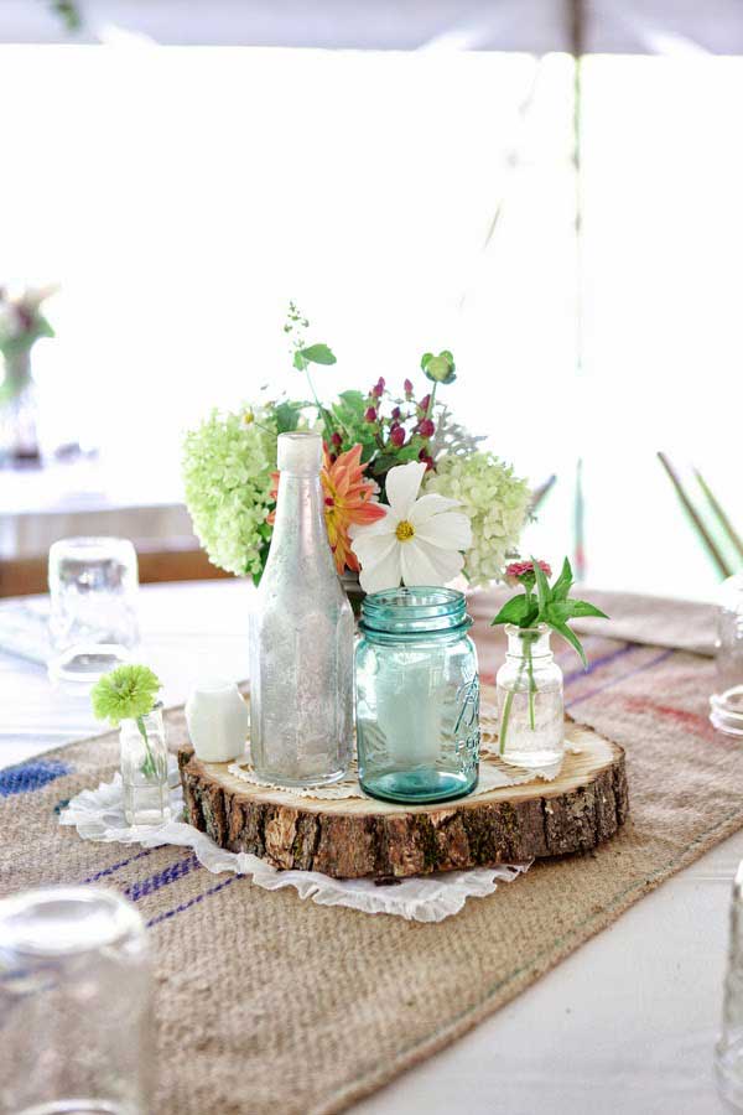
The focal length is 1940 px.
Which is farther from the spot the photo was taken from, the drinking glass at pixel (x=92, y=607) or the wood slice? The drinking glass.
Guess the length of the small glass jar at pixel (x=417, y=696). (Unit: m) 0.13 m.
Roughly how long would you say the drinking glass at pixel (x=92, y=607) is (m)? 0.12 m.
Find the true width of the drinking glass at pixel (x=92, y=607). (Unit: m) 0.07 m.
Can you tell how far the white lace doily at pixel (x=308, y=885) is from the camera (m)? 1.19 m.
